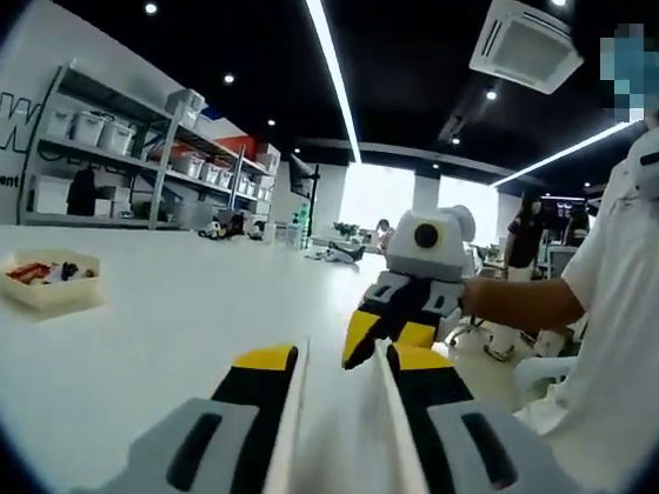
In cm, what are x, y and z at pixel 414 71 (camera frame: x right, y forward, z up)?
(106.3, 244.1, 222.9)

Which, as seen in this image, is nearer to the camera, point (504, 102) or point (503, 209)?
point (504, 102)

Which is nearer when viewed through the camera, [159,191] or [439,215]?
[439,215]

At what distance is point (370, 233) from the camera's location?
12.271 feet

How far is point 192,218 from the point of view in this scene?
8.119 ft

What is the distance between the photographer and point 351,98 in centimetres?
342.2

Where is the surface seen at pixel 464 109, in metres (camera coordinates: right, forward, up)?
(2.032, 2.949, 2.073)

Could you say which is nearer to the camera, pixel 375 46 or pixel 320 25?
pixel 320 25

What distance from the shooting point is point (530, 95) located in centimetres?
197.6

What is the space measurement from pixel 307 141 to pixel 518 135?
14.220 ft

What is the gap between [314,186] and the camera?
227.4cm

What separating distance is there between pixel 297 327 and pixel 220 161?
3.806 m

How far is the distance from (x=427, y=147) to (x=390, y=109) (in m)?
1.468

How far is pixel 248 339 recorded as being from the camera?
0.258m

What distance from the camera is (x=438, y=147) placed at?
14.522 ft

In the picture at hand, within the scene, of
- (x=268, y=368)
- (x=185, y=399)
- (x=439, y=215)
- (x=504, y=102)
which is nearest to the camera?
(x=268, y=368)

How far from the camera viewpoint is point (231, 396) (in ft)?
0.212

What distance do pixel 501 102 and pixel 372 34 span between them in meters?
2.041

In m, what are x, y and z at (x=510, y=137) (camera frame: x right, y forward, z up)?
(3.123, 3.157, 1.889)

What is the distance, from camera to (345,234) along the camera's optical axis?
3904mm

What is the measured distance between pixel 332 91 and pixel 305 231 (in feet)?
9.485

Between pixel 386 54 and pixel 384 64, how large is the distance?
0.647 ft

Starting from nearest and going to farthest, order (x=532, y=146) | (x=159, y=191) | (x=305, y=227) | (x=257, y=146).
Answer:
(x=305, y=227) < (x=159, y=191) < (x=532, y=146) < (x=257, y=146)
